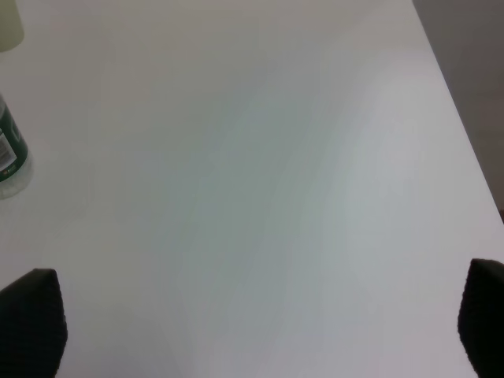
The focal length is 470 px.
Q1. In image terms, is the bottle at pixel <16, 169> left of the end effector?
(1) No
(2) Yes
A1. (2)

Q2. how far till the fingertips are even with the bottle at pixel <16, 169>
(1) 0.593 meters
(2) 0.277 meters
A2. (2)

